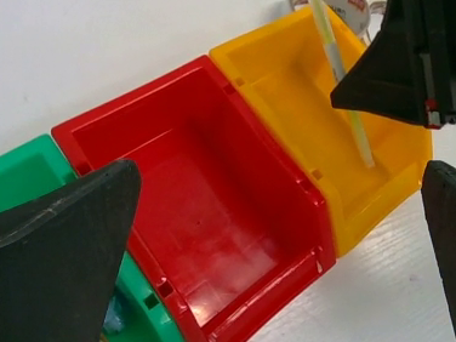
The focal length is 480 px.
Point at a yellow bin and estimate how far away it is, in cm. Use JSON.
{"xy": [275, 63], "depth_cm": 44.7}
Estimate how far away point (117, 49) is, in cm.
42.0
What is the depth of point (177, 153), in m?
0.388
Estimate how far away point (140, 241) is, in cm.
27.9
